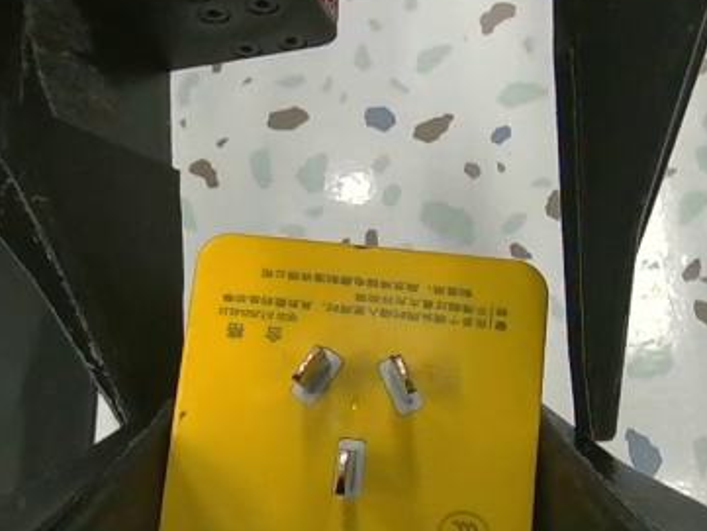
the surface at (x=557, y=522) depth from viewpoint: 11.0 centimeters
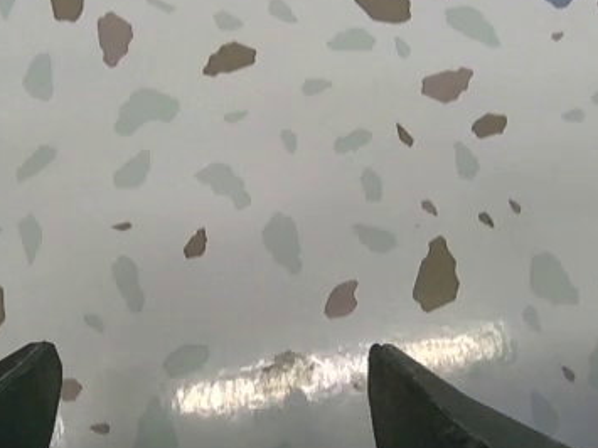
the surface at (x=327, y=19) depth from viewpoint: 23.8 centimeters
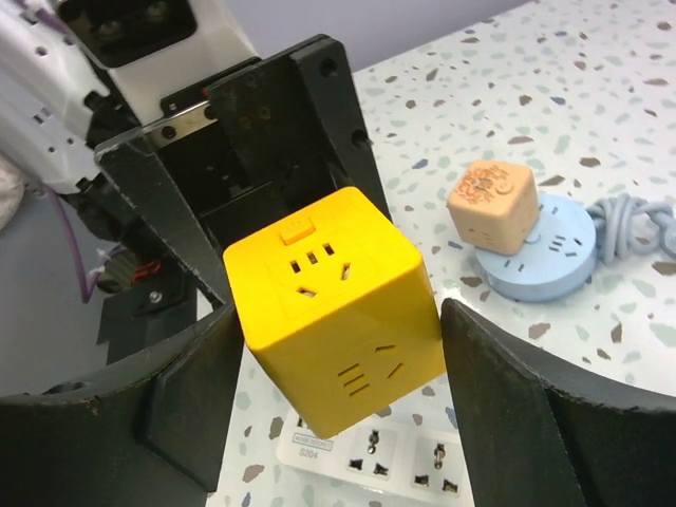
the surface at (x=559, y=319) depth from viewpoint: 35.4 centimeters
